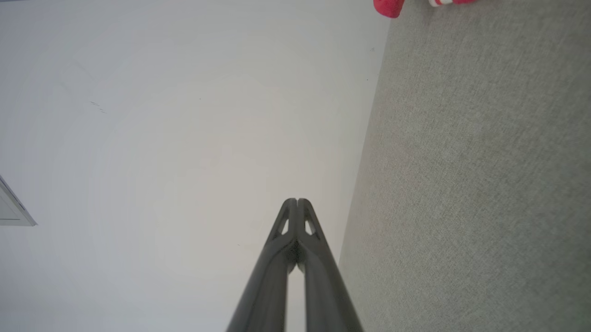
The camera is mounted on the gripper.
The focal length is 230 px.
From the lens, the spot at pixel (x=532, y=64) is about 4.3 in away.
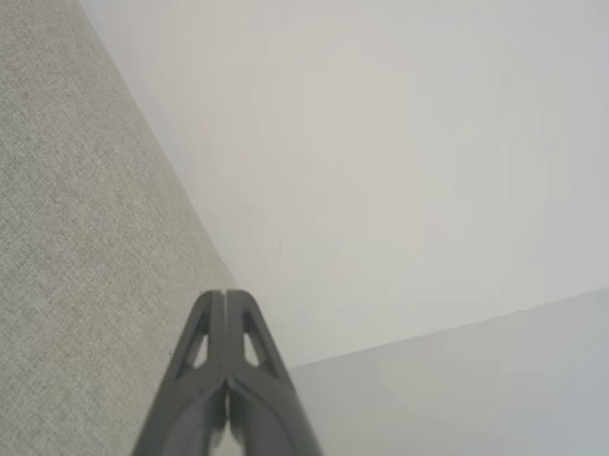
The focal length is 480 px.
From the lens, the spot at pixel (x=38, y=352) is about 7.4 in away.
